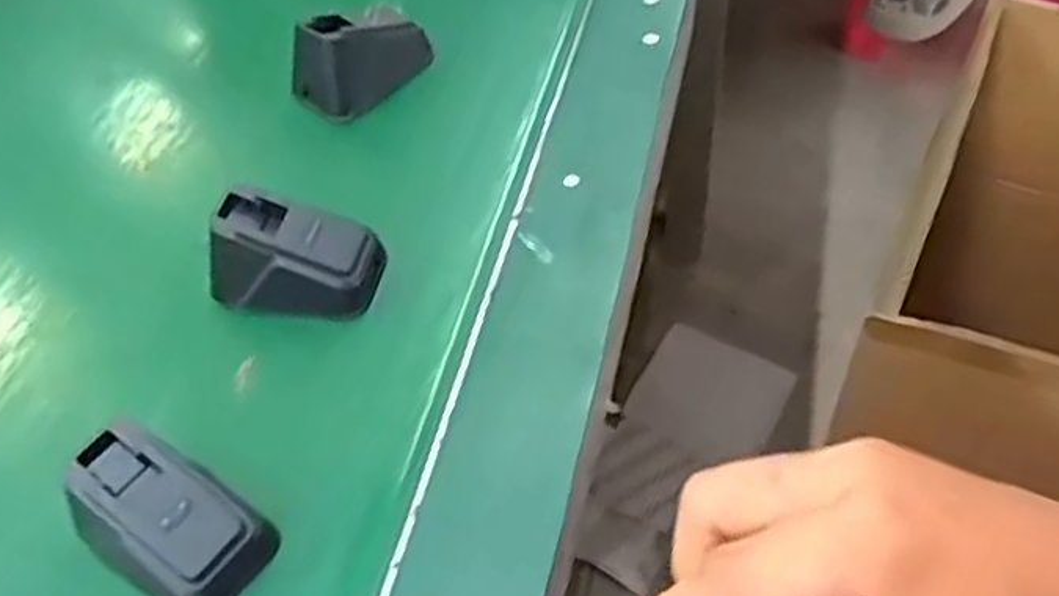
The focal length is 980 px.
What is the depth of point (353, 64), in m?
0.476
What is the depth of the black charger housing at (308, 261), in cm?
40.5
